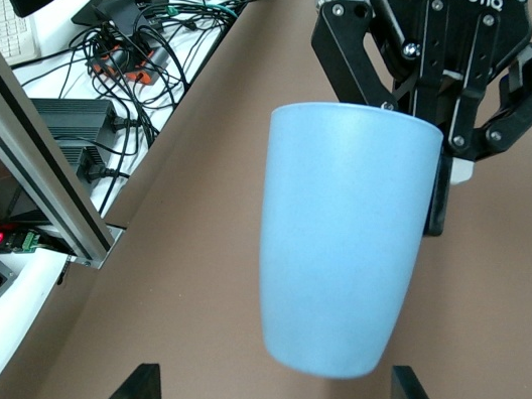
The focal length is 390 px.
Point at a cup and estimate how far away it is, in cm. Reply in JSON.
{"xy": [340, 241], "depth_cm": 15.8}
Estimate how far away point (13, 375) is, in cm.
46.8
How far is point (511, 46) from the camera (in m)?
0.207
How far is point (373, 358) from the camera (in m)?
0.180
